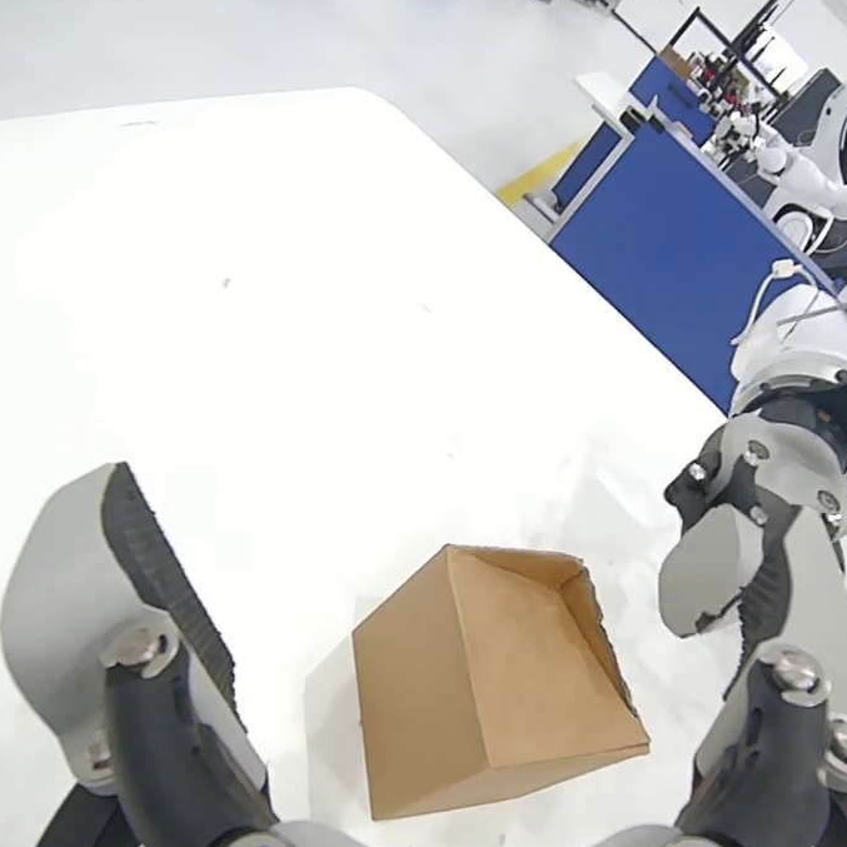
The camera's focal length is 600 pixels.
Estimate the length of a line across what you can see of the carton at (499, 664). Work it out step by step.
True span ≈ 10.7 cm
Edge pixels: (359, 713), (604, 629)
Apparent span = √((604 − 359)² + (713 − 629)²) = 259 px
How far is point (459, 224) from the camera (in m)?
0.59
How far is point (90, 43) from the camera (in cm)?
157.6
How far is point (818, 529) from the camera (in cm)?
10.9
